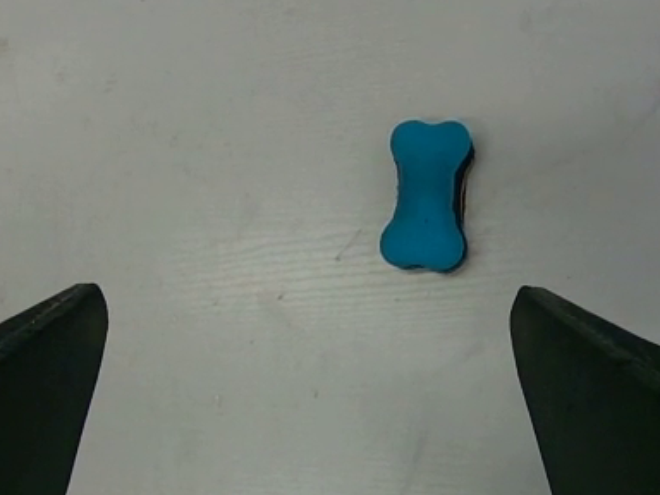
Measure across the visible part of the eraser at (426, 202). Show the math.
True span ≈ 7.0 cm
Edge pixels: (422, 269), (432, 122)
Apparent span = √((432 - 422)² + (269 - 122)²) = 147 px
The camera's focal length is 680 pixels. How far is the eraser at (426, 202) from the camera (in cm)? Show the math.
Distance from the camera = focal length · true span / apparent span = 680 · 7.0 / 147 = 32.4 cm
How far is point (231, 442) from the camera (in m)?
0.34
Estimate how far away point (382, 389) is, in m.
0.33
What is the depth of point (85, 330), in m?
0.14
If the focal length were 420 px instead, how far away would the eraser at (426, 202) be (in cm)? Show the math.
Distance from the camera = focal length · true span / apparent span = 420 · 7.0 / 147 = 20.0 cm
